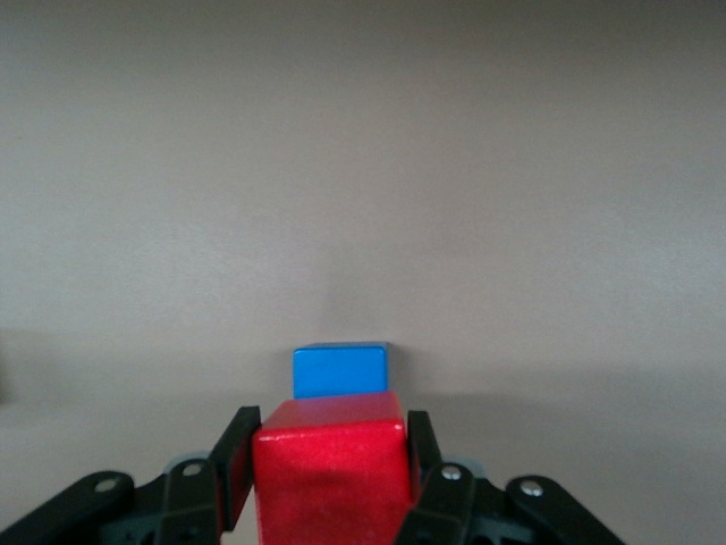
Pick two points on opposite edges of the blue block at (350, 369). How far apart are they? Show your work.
Real size: about 4.9 cm
Opposite edges: (292, 373), (388, 367)
Size in the image = sqrt((388 - 292)^2 + (373 - 367)^2) = 96 px
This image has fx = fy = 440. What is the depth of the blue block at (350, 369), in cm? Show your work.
Depth = focal length * real size / size in the image = 440 * 4.9 / 96 = 22.5 cm
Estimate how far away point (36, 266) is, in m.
0.303
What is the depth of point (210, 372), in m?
0.285
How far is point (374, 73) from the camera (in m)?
0.293
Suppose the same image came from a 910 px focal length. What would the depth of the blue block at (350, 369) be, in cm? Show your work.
Depth = focal length * real size / size in the image = 910 * 4.9 / 96 = 46.4 cm
